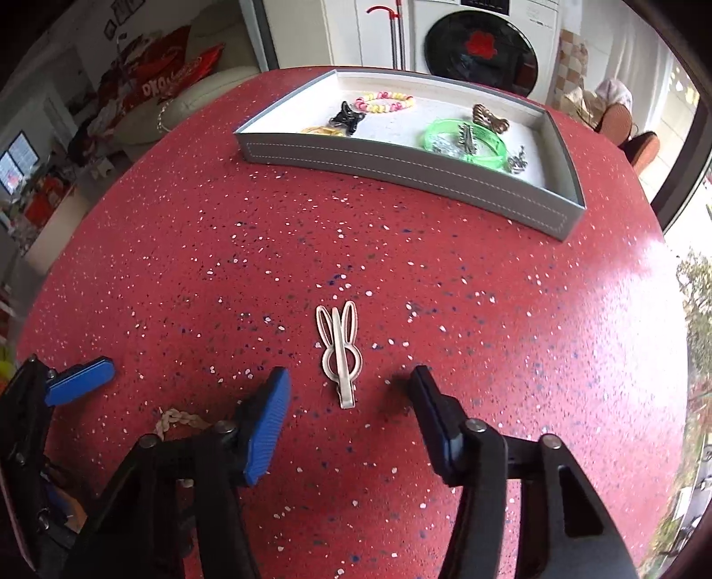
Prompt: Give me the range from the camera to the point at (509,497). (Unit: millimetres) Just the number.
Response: 92

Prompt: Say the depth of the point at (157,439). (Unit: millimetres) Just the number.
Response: 64

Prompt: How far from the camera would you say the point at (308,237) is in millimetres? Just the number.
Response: 175

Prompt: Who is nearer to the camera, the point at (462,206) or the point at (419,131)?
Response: point at (462,206)

